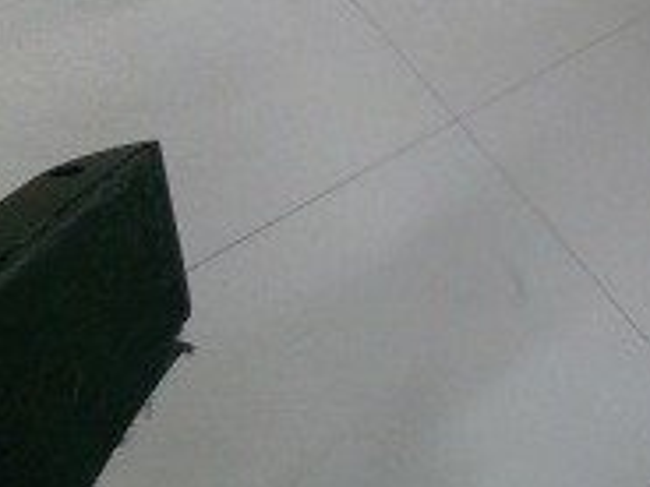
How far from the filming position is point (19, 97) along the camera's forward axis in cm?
20.2

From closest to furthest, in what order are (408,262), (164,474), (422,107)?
1. (164,474)
2. (408,262)
3. (422,107)

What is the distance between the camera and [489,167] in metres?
0.21

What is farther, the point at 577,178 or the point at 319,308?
the point at 577,178

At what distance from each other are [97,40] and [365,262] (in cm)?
9.0

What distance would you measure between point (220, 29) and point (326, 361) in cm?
9.8

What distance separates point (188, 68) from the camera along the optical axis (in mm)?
211

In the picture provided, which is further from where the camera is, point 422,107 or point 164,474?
point 422,107

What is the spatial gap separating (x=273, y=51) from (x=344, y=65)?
19 millimetres

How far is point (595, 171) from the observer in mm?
209

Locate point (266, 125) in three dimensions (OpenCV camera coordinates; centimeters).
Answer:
(-1.4, -3.0, 20.5)

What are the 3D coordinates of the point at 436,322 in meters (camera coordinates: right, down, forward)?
(0.027, 0.019, 0.184)

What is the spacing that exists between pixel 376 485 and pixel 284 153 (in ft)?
0.28

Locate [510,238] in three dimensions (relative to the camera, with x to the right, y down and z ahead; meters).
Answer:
(0.049, -0.001, 0.197)

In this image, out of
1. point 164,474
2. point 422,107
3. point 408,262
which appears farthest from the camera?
point 422,107

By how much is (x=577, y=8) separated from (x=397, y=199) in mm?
98

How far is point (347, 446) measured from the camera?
0.17m

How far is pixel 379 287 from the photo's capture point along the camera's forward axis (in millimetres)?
187

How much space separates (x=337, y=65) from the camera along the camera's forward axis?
217 millimetres

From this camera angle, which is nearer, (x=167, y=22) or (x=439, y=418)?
(x=439, y=418)

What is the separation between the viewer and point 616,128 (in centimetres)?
21.7

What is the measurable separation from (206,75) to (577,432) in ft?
0.43

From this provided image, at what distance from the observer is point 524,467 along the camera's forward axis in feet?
0.56
